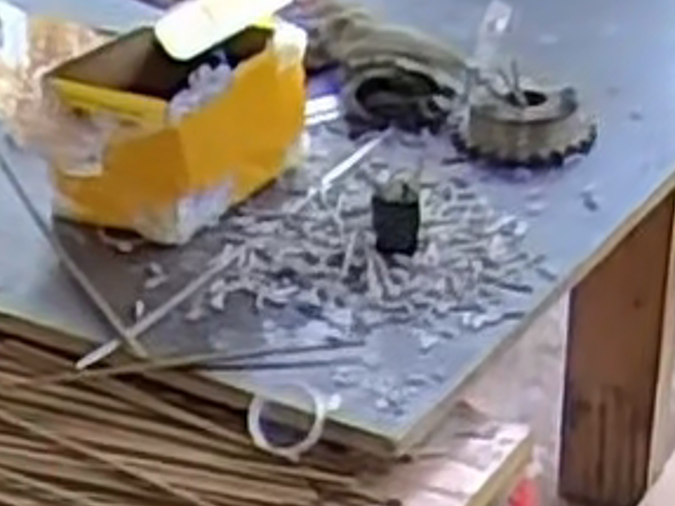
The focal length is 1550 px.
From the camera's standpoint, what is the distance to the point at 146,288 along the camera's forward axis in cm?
85.3

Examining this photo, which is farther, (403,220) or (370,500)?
(403,220)

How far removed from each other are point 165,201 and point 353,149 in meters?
0.176

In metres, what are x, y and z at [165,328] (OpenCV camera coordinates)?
(-0.091, 0.040, 0.816)

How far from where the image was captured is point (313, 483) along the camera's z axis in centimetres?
71.6

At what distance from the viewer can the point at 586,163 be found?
0.967m

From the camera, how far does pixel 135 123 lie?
0.876 metres

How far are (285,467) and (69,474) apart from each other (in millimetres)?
105

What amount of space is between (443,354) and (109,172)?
22.8cm

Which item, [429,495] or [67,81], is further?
[67,81]

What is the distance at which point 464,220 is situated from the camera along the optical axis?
0.911 metres

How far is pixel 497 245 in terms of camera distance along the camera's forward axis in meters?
0.884

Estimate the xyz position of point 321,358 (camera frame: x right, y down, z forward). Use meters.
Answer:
(-0.009, 0.053, 0.782)

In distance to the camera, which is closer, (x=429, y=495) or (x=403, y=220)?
(x=429, y=495)

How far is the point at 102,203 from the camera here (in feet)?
2.921

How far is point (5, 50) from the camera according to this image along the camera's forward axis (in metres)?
0.940

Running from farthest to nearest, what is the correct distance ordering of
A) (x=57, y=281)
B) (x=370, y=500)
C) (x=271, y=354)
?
(x=57, y=281), (x=271, y=354), (x=370, y=500)

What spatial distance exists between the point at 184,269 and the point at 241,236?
0.169 ft

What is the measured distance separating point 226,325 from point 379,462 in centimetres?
12.9

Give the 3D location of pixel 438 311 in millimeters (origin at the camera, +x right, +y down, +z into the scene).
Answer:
(52, 31, 820)

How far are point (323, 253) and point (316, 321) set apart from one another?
68mm

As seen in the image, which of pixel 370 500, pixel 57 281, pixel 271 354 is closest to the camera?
pixel 370 500

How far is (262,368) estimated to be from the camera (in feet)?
2.557
